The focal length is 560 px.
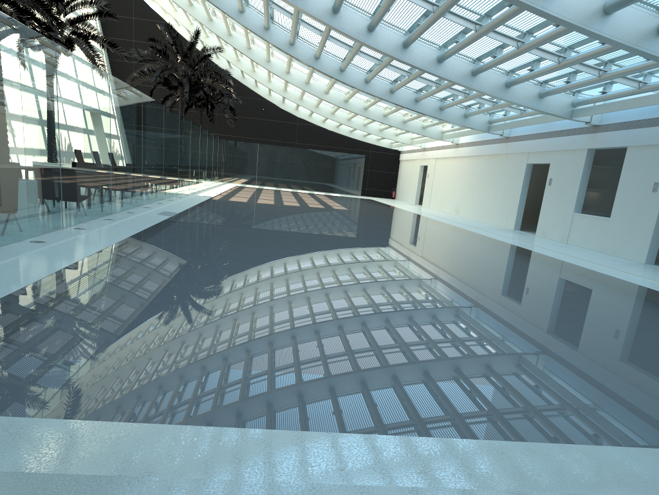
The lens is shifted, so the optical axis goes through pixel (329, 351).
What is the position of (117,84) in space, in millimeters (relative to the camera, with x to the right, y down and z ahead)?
(-4292, -5403, 11357)

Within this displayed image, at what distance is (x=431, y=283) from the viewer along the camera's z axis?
25.4 ft

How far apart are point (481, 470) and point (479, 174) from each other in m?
23.3

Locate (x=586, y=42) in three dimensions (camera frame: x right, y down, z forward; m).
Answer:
(5.11, -6.14, 11.15)

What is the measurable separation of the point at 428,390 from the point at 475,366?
77 centimetres

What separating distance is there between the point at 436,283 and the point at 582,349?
292 cm

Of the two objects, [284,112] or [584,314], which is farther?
[284,112]

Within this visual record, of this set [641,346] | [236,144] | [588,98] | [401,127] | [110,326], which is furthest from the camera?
[236,144]

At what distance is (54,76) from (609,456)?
8.79 meters

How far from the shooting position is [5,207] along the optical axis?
6.91 metres

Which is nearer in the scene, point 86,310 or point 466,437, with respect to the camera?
point 466,437

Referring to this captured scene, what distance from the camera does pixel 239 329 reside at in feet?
15.2

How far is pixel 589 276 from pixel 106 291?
27.6ft

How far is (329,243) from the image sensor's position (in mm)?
10909

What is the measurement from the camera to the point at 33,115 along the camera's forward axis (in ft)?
24.7

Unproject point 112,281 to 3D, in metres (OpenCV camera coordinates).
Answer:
(-2.26, -0.73, 5.84)

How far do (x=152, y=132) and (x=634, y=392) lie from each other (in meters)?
14.2

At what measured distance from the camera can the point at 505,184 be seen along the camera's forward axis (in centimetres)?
2093

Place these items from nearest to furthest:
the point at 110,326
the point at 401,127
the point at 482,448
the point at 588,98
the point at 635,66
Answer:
the point at 482,448
the point at 110,326
the point at 635,66
the point at 588,98
the point at 401,127

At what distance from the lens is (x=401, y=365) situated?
13.6ft

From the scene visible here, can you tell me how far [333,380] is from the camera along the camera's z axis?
3.71m

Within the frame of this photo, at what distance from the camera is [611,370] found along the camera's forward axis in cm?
458

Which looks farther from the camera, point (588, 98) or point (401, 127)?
point (401, 127)
